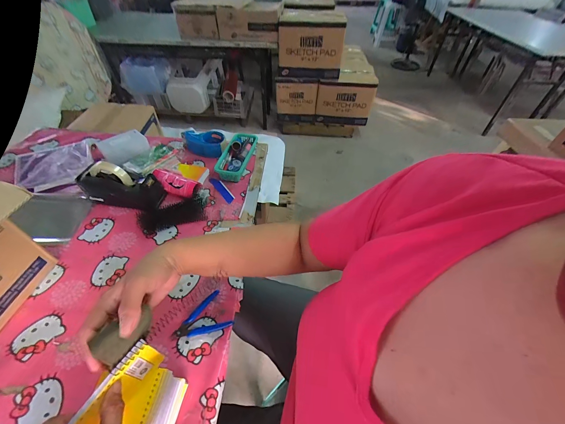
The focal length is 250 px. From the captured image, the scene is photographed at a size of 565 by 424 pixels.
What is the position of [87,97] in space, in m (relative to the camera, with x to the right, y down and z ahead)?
(-1.348, -0.795, 1.726)

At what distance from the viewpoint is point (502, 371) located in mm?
141

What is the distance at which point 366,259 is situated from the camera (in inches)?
9.59

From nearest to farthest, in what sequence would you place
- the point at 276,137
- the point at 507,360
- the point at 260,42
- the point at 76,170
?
the point at 507,360
the point at 76,170
the point at 276,137
the point at 260,42

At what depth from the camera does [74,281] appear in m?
0.571

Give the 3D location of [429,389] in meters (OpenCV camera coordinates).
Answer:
(0.098, 0.118, 0.167)

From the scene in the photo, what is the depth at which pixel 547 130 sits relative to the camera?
85.0 centimetres

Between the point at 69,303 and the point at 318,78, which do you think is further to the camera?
the point at 318,78

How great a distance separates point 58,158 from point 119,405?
2.724ft

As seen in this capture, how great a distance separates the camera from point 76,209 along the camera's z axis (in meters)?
0.714

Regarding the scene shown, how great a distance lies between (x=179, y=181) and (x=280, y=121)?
66.70 inches

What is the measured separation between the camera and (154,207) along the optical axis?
0.702m

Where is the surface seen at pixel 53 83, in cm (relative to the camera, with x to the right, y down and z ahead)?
(-148.2, -83.5, 161.6)

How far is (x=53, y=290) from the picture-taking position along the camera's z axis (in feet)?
1.827

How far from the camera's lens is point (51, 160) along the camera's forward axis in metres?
0.776

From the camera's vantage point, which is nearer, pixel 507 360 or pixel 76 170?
pixel 507 360

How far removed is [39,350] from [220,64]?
2228mm

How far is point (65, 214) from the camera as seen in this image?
702mm

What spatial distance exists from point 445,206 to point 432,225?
0.017 meters

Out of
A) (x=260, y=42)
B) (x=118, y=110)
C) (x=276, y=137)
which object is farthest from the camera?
(x=260, y=42)

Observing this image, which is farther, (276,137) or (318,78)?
(318,78)

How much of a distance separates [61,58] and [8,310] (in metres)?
1.736

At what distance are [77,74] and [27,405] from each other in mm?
1951
